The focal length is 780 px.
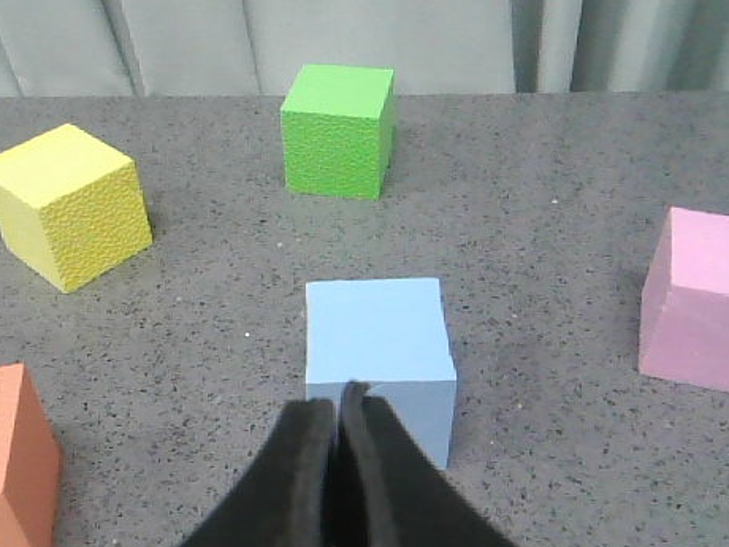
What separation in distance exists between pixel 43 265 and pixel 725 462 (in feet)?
1.158

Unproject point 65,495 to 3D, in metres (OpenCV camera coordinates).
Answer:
(-0.128, 0.095, 0.332)

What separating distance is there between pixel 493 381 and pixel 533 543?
84mm

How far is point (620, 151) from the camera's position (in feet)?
1.753

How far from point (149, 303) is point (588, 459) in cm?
23.6

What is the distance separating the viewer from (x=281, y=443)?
0.102 meters

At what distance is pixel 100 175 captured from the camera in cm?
40.9

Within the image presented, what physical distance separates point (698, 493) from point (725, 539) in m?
0.022

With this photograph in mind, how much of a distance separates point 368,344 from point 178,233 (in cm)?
19.6

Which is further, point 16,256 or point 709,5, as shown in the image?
point 709,5

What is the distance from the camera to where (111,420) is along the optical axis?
361 mm

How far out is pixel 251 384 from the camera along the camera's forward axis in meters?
0.378

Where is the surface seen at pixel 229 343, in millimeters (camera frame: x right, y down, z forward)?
(-70, 36, 399)

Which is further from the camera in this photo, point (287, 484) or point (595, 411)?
point (595, 411)

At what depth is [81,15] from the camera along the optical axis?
1.802 ft

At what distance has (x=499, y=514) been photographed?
0.328 meters

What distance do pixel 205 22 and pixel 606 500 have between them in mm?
413

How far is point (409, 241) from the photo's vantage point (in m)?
0.461

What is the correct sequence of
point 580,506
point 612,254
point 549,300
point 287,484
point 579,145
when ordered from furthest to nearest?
point 579,145 → point 612,254 → point 549,300 → point 580,506 → point 287,484

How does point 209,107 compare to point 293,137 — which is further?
point 209,107

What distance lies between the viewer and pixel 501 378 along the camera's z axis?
0.383 meters

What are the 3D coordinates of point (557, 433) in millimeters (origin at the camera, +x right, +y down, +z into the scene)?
(87, 73, 358)

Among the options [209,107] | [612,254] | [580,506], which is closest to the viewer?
[580,506]
